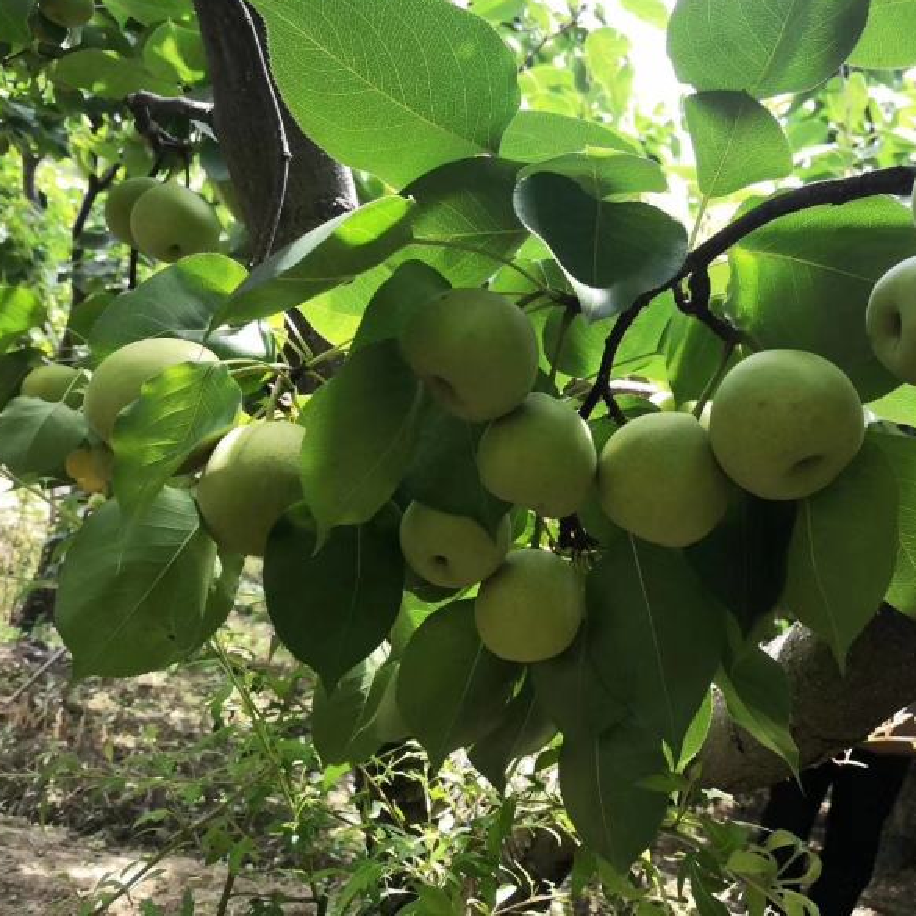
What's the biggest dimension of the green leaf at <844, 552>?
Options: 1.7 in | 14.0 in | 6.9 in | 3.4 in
3.4 in
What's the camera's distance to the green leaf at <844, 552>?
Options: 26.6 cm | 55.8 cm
55.8 cm
